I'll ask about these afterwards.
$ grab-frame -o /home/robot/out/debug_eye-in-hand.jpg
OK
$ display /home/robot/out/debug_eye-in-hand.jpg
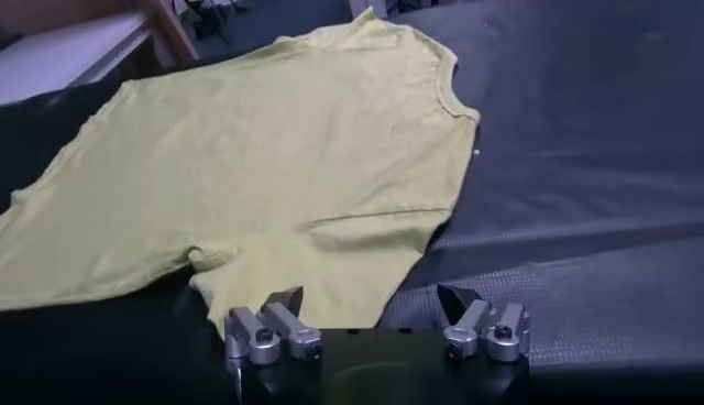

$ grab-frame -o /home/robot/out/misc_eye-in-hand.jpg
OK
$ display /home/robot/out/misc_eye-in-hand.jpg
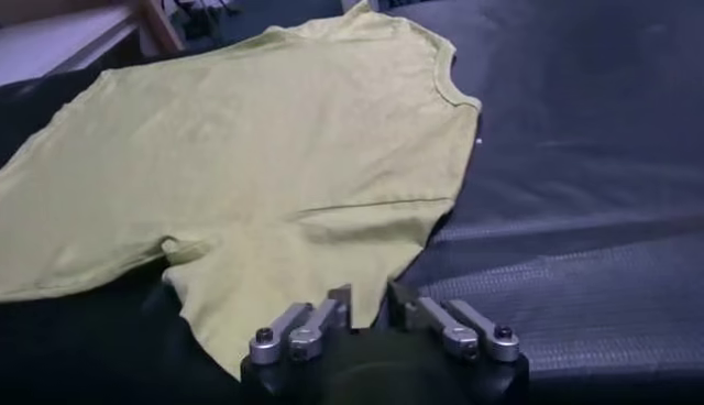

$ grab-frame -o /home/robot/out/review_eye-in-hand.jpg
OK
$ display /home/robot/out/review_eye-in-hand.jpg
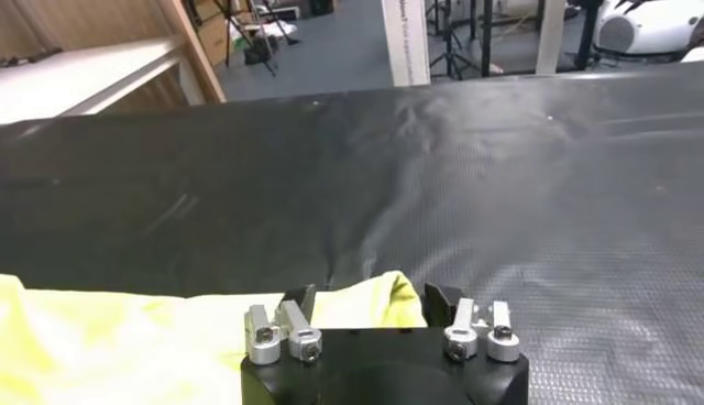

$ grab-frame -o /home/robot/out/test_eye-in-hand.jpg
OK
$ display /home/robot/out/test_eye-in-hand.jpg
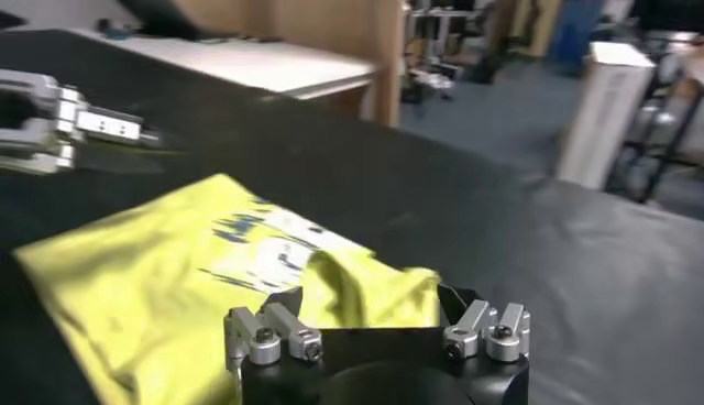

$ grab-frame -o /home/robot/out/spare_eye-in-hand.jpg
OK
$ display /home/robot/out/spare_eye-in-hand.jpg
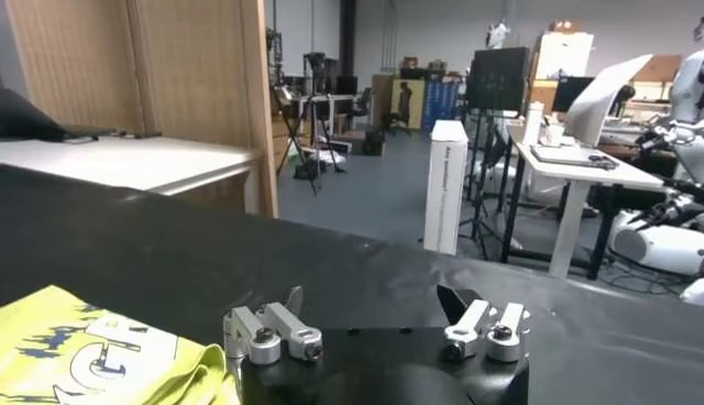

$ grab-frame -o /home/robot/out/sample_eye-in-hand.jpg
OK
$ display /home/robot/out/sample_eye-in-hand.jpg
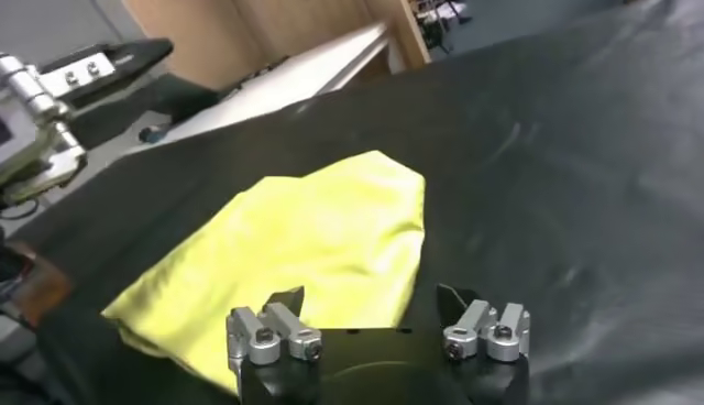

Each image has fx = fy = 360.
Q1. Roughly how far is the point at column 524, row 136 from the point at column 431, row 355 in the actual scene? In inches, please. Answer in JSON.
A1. {"answer_in": 9.4}

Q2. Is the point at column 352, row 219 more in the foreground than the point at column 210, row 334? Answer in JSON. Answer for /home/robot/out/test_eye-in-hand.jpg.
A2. {"answer": false}

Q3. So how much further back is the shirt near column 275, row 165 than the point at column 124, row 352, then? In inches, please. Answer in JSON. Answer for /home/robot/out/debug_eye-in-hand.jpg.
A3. {"answer_in": 4.7}

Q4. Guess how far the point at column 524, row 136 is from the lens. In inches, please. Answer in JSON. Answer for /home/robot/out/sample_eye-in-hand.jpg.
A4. {"answer_in": 12.4}

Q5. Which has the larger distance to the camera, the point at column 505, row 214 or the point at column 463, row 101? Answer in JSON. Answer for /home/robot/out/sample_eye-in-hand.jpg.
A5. {"answer": "point at column 463, row 101"}

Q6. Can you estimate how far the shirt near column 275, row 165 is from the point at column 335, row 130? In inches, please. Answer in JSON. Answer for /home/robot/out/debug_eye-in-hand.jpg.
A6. {"answer_in": 3.2}

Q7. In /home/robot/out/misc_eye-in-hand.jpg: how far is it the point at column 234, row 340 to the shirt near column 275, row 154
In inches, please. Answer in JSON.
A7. {"answer_in": 7.2}

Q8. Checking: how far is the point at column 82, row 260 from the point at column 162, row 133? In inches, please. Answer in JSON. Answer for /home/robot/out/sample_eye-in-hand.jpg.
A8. {"answer_in": 38.1}

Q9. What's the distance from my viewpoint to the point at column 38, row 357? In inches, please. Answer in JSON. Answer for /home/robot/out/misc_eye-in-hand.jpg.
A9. {"answer_in": 9.9}

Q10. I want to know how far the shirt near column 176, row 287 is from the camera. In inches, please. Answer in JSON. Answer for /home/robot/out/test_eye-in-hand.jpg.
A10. {"answer_in": 10.5}

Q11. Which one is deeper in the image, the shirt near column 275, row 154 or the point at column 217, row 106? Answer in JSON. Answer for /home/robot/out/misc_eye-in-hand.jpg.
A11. {"answer": "point at column 217, row 106"}

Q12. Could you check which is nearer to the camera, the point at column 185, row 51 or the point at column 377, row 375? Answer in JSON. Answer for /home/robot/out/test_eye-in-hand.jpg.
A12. {"answer": "point at column 377, row 375"}

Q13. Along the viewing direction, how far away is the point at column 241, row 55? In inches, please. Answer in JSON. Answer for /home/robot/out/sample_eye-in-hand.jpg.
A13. {"answer_in": 87.5}

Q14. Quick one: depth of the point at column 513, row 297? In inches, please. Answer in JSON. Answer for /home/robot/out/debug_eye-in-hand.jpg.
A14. {"answer_in": 9.5}

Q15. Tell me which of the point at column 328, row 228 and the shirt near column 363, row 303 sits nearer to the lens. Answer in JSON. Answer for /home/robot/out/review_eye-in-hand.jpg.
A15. {"answer": "shirt near column 363, row 303"}

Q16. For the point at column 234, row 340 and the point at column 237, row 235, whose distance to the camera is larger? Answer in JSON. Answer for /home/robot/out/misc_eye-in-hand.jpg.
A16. {"answer": "point at column 237, row 235"}

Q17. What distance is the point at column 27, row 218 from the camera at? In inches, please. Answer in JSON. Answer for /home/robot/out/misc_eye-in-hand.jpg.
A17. {"answer_in": 14.2}

